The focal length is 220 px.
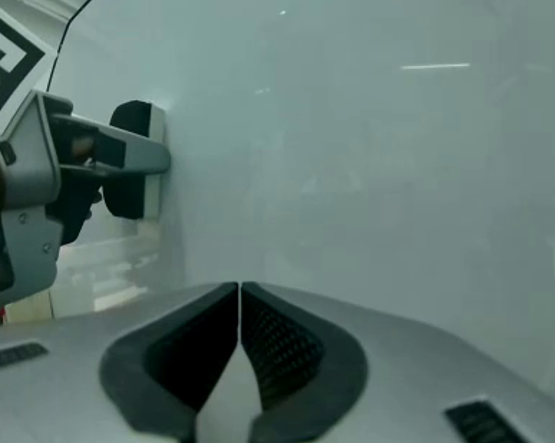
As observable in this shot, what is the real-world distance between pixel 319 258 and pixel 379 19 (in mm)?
176

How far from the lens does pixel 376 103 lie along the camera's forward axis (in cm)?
12.4

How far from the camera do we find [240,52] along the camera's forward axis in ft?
0.473

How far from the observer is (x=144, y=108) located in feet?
0.498

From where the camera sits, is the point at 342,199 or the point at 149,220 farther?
the point at 149,220

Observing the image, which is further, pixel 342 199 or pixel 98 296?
pixel 98 296

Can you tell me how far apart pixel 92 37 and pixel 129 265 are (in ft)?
1.393

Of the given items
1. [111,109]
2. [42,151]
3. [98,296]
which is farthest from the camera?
[98,296]

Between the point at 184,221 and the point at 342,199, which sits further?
the point at 184,221

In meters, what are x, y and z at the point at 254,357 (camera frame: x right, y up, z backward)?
(-0.009, -0.068, -0.103)

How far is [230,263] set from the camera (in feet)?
0.537

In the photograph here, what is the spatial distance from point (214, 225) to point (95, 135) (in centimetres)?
10.8

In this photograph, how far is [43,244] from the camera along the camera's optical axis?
79mm

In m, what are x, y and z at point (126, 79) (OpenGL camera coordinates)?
(-0.181, 0.170, -0.186)

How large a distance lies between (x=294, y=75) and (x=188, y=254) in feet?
0.545

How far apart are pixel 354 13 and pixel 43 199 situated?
237 millimetres

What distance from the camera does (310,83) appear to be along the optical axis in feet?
0.438

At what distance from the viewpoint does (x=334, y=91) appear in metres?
0.130

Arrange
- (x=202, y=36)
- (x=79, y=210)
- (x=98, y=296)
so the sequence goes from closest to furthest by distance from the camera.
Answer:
1. (x=79, y=210)
2. (x=202, y=36)
3. (x=98, y=296)

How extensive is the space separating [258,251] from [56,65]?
669 millimetres

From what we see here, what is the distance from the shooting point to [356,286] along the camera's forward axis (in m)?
0.140

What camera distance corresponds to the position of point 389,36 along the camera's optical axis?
4.47 inches

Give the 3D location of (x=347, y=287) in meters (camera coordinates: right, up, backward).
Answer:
(0.045, -0.043, -0.142)
